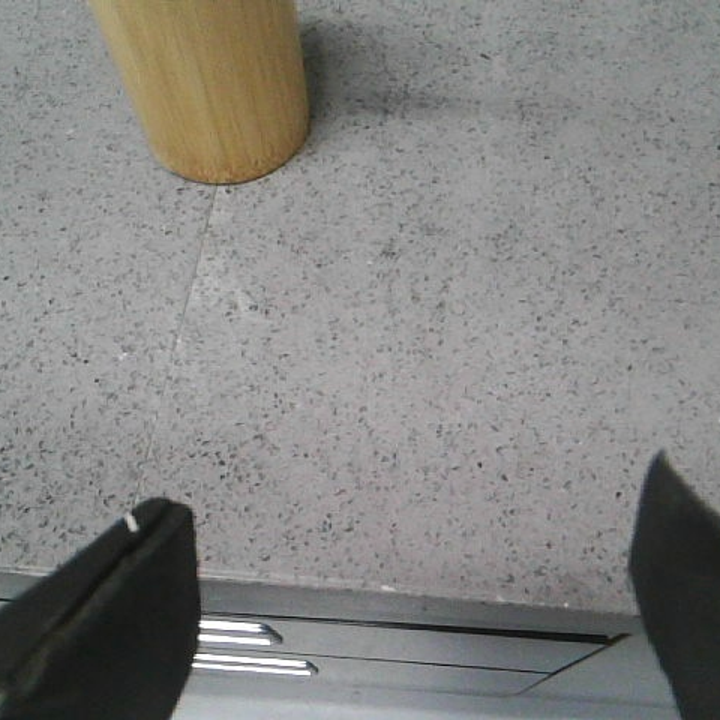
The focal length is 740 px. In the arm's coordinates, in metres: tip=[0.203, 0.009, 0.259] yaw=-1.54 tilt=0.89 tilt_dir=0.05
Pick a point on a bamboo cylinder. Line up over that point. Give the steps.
Bamboo cylinder: pixel (212, 68)
Spot straight below the gripper: (429, 671)
Offset right in the picture ≈ -0.076 m
Offset up in the picture ≈ 0.208 m
Picture right, in the arm's axes = (cos(yaw), sin(yaw)) = (cos(-1.54), sin(-1.54)) = (0.031, -1.000)
Picture up, in the arm's axes = (-sin(yaw), cos(yaw)) = (1.000, 0.031)
Move = offset right × picture right + offset up × picture up = -0.076 × (0.031, -1.000) + 0.208 × (1.000, 0.031) = (0.206, 0.082) m
New position = tip + move = (0.203, 0.009) + (0.206, 0.082) = (0.409, 0.091) m
Distance to move = √(0.206² + 0.082²) = 0.222 m
Lined up to begin with (within 0.02 m)? 0.222 ≥ 0.02, so no
